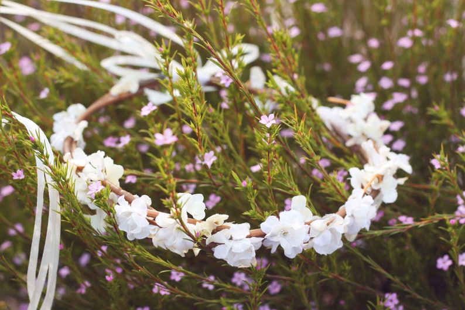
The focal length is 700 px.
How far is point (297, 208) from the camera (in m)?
0.394
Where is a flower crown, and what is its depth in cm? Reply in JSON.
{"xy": [232, 234], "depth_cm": 38.4}
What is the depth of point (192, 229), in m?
0.384
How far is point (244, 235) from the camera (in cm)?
38.3
